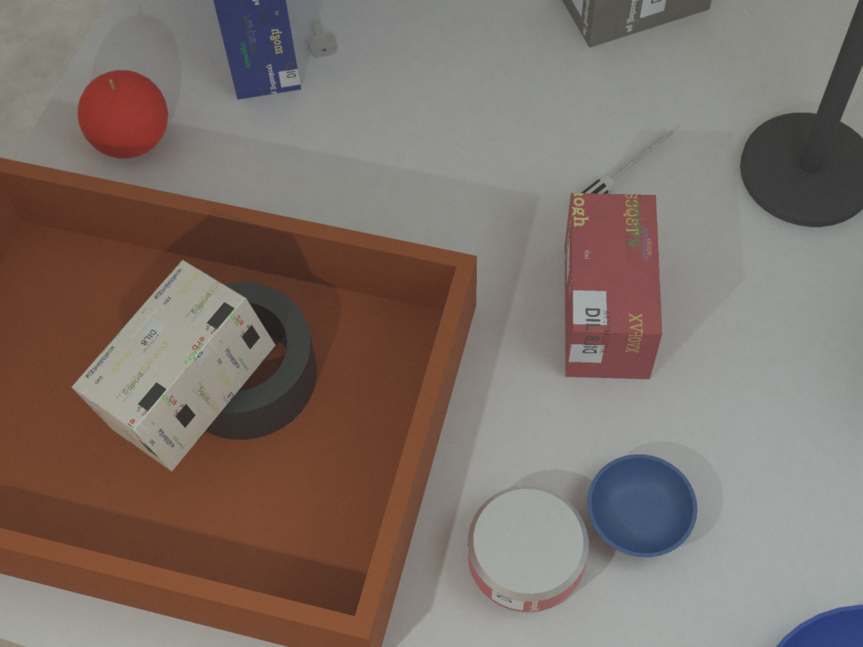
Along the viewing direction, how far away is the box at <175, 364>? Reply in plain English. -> The box at <175, 364> lies at roughly 890 mm from the camera.
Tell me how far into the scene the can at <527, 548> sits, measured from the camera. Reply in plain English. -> The can at <527, 548> sits 918 mm from the camera.
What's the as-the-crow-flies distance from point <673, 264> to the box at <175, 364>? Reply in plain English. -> Measured in 3D, the distance from point <673, 264> to the box at <175, 364> is 417 mm.
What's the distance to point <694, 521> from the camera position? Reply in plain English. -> Point <694, 521> appears at a camera distance of 937 mm.
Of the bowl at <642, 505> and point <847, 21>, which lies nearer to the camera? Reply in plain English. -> Between the bowl at <642, 505> and point <847, 21>, the lens is nearest to the bowl at <642, 505>.
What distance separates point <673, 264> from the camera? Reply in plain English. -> Judging by eye, point <673, 264> is 1068 mm from the camera.
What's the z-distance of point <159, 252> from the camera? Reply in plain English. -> The camera depth at point <159, 252> is 1081 mm.
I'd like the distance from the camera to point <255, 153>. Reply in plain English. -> From the viewpoint of this photo, point <255, 153> is 1131 mm away.
